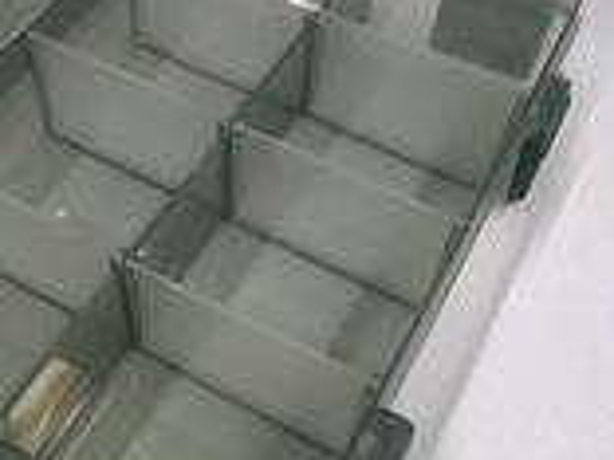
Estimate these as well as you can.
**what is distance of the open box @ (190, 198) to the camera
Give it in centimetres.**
Approximately 21 centimetres

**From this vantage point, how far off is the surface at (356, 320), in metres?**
Approximately 0.23 metres

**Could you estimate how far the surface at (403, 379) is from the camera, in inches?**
Approximately 8 inches

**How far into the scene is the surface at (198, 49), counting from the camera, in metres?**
Approximately 0.27 metres

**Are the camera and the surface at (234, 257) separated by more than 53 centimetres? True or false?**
False

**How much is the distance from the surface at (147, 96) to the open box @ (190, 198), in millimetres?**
Approximately 32 millimetres

